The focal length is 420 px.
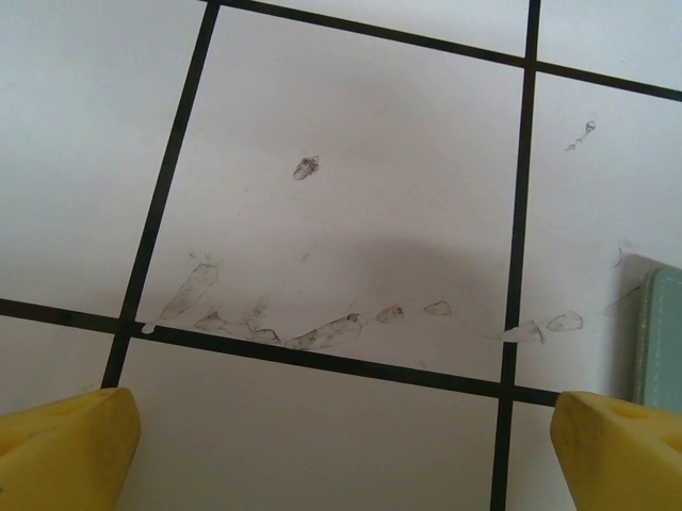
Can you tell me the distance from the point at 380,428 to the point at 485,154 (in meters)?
0.082

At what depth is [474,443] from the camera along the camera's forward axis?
0.107m

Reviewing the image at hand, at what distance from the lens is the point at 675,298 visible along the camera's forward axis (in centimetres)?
11.2

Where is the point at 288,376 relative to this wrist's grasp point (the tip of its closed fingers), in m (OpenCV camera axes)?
(-0.014, -0.004, 0.012)

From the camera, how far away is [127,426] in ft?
0.299

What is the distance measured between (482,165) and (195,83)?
8.6 cm

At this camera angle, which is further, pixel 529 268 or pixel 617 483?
pixel 529 268

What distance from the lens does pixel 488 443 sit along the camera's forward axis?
0.351ft

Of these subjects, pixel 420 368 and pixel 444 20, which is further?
pixel 444 20

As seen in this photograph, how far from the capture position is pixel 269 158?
4.63 inches

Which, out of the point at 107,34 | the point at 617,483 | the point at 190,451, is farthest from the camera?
the point at 107,34

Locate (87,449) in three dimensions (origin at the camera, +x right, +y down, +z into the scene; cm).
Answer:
(-4.7, 3.6, 7.8)

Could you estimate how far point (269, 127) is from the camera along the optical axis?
119 mm

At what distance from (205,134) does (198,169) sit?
0.42 inches

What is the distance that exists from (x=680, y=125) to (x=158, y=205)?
160mm

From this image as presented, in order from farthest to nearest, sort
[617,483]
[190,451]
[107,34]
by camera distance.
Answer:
1. [107,34]
2. [190,451]
3. [617,483]

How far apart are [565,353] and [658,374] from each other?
2.2 cm

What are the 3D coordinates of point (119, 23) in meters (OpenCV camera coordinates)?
(-0.064, -0.068, 0.122)

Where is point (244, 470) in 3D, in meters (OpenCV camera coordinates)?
(-0.023, 0.051, 0.101)

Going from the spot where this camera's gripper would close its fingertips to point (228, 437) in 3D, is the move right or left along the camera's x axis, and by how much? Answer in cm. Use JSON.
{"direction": "left", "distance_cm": 2.8}

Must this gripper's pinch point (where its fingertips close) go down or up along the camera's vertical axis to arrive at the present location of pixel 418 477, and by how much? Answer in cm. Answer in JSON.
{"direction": "down", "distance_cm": 2.0}

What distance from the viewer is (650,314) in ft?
0.365

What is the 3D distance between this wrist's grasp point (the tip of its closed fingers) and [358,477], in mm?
22

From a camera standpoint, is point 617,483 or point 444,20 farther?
point 444,20

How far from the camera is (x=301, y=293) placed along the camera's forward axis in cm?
11.1

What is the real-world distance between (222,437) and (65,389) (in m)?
0.040

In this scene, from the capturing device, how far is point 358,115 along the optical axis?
0.123m
